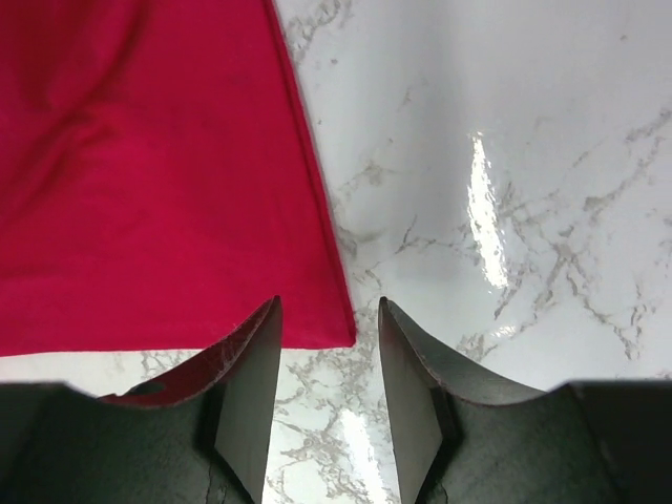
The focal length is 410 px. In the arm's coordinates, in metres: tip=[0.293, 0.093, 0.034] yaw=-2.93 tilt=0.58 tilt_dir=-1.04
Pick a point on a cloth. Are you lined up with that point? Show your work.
Cloth: at (164, 202)
Spot straight below the gripper: (340, 286)
Offset right in the picture ≈ -0.075 m
Offset up in the picture ≈ 0.033 m
Picture right, in the arm's axes = (cos(yaw), sin(yaw)) = (cos(-2.93), sin(-2.93)) = (-0.978, -0.210)
Picture up, in the arm's axes = (-sin(yaw), cos(yaw)) = (0.210, -0.978)
Move = offset right × picture right + offset up × picture up = -0.075 × (-0.978, -0.210) + 0.033 × (0.210, -0.978) = (0.080, -0.017) m
New position = tip + move = (0.293, 0.093) + (0.080, -0.017) = (0.373, 0.076) m
Distance to move = √(0.080² + (-0.017)²) = 0.082 m
Lined up (within 0.02 m)? 0.082 ≥ 0.02, so no
